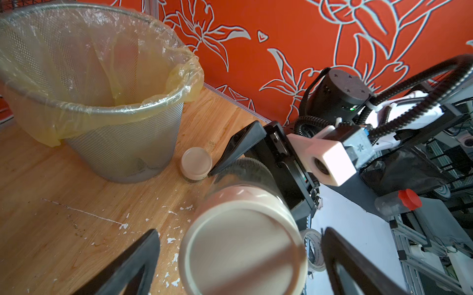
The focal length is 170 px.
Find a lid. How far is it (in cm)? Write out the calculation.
Position in the image: (196, 160)
Opposite edges: (186, 177), (204, 149)
Size in the image = sqrt((204 - 186)^2 + (177 - 149)^2) = 33 px
Real size: about 8.3 cm
Depth = focal length * real size / size in the image = 170 * 8.3 / 33 = 42.8 cm
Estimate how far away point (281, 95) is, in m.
0.738
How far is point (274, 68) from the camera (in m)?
0.673
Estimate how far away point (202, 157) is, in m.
0.448
